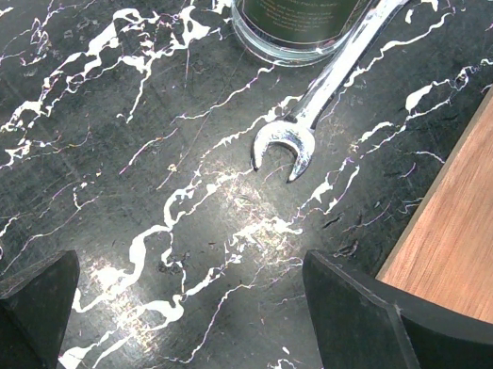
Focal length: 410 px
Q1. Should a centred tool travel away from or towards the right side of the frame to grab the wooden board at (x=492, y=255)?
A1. towards

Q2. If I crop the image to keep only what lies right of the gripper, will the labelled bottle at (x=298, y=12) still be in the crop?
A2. yes

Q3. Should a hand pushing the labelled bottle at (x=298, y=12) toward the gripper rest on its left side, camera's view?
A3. no

